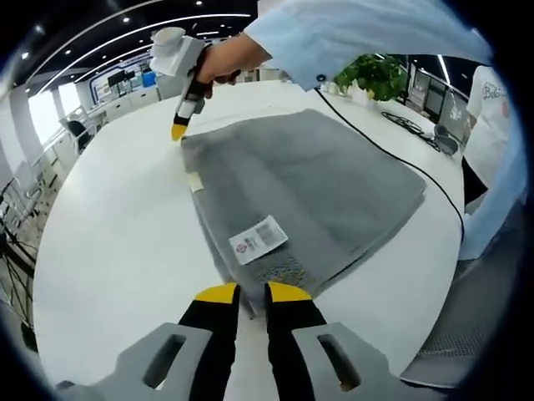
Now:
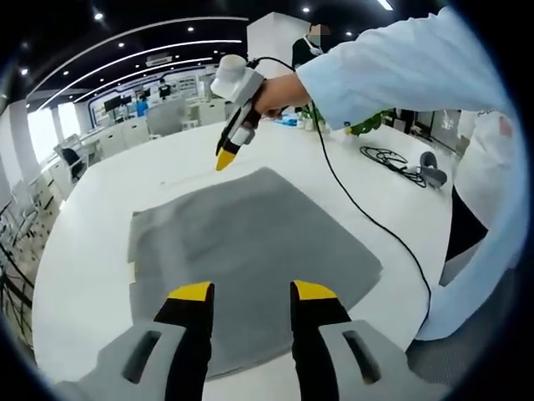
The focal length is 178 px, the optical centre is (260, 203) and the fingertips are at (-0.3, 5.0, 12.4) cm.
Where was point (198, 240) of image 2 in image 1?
[267, 153]
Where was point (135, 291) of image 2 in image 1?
[205, 198]
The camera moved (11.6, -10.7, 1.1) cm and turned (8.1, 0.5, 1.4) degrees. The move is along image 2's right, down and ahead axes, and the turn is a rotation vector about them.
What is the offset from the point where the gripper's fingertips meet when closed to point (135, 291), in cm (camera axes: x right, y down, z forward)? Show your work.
Same point in image 1: (205, 198)
Lens distortion: too large to triangulate
Depth by eye: about 19.2 cm
Right of the camera: about -18.7 cm
Down from the camera: about 13.2 cm
Offset = (right, down, depth) - fingertips = (-18.7, 13.2, 19.2) - (-0.3, 5.0, 12.4) = (-18.4, 8.2, 6.8) cm
Between the fingers? no
